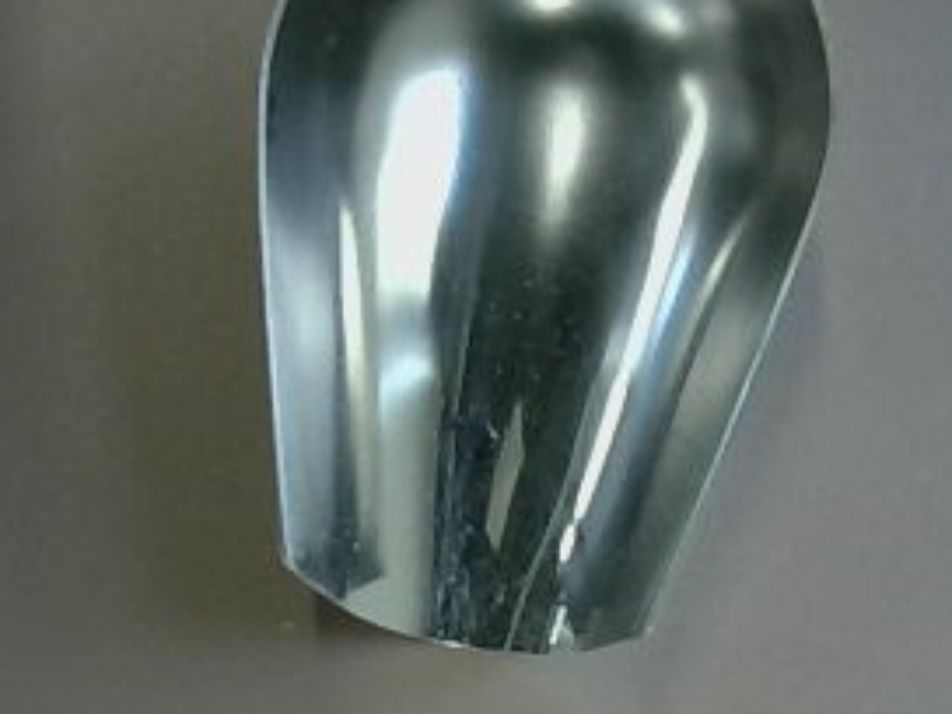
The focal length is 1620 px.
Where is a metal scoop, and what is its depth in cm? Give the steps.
Pixel: (540, 96)
Edges: (264, 162), (820, 162)
Size in pixels = 820 - 264 = 556 px
True size: about 9.4 cm
Distance from the camera = focal length * true size / size in pixels = 1620 * 9.4 / 556 = 27.4 cm
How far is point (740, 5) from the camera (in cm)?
27.0
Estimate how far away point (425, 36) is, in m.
0.279
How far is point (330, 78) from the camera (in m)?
0.275
